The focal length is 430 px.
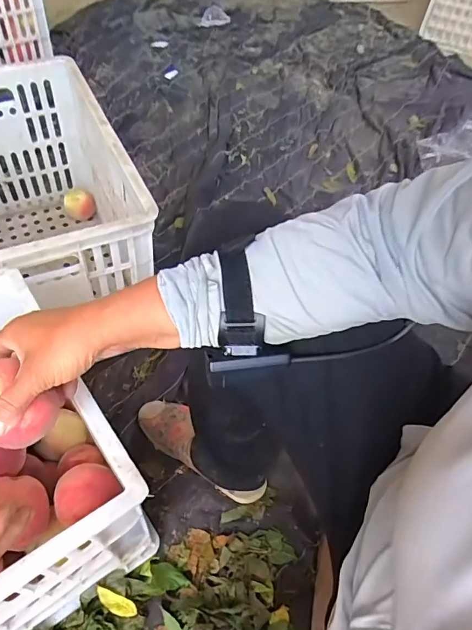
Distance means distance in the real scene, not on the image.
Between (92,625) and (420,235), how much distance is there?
61.6 centimetres

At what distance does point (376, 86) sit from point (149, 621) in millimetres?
1634

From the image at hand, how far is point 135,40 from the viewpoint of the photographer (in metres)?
1.636

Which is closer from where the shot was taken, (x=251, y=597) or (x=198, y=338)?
(x=198, y=338)

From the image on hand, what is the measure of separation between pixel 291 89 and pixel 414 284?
1.464 m

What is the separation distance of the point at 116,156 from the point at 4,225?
471 mm

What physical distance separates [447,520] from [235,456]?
0.448m

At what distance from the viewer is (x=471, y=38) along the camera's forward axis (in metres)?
1.636

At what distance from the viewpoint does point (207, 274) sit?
0.320 meters

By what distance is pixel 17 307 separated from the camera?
52.8 cm

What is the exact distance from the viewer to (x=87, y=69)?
1.471m

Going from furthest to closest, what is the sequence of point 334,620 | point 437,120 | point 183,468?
point 437,120 → point 183,468 → point 334,620

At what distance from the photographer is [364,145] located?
4.631ft

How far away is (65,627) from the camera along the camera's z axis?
0.522m

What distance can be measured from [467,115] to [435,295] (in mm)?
1379

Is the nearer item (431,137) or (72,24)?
(431,137)

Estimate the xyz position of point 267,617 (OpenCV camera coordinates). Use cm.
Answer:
(4.6, 44.0, 57.7)

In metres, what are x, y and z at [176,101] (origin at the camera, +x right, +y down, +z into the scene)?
(-0.196, -0.649, 1.427)

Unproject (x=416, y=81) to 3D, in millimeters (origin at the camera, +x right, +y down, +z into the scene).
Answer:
(573, -740, 1602)

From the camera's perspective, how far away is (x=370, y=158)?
135.9 cm

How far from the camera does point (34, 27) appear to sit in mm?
1233

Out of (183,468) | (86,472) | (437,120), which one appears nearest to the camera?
(86,472)

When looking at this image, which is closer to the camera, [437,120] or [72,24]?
[437,120]
